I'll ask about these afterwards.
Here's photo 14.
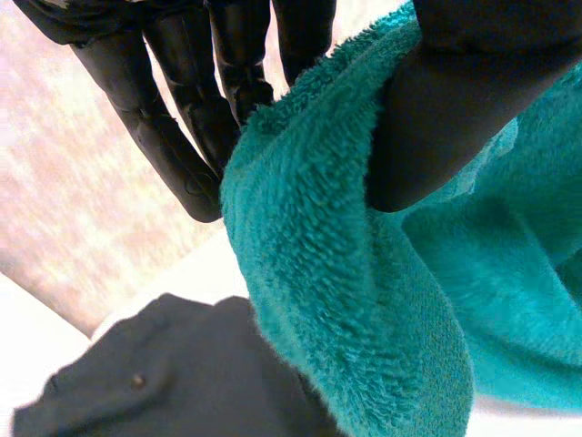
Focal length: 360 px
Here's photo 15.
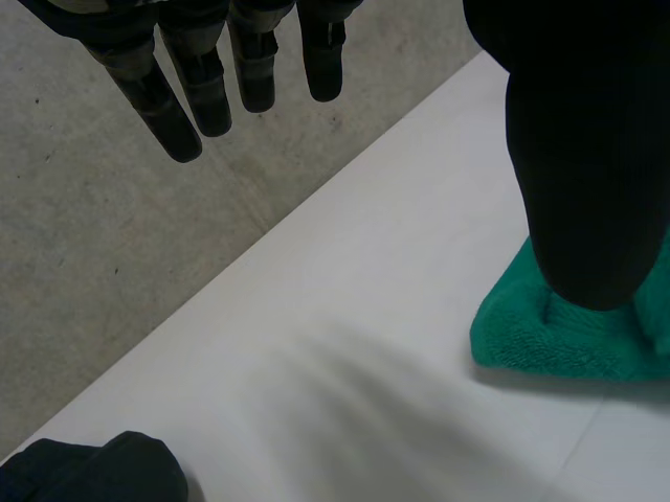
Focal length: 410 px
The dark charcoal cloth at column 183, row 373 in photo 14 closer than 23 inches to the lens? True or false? True
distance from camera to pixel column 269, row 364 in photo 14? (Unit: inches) 11.7
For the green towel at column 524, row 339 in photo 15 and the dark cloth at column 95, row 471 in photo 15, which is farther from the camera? dark cloth
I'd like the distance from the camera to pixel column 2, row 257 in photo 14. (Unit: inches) 22.7
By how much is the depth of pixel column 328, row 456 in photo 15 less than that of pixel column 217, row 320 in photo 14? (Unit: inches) 4.7
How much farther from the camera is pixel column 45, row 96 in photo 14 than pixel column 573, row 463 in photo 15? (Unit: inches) 13.7
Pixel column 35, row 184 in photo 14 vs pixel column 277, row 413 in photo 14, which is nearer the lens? pixel column 277, row 413 in photo 14
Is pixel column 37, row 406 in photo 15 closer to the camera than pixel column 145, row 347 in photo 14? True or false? False
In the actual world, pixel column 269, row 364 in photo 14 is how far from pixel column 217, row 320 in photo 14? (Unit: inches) 3.7
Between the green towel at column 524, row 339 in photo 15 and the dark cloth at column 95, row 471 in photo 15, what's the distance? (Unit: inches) 11.1
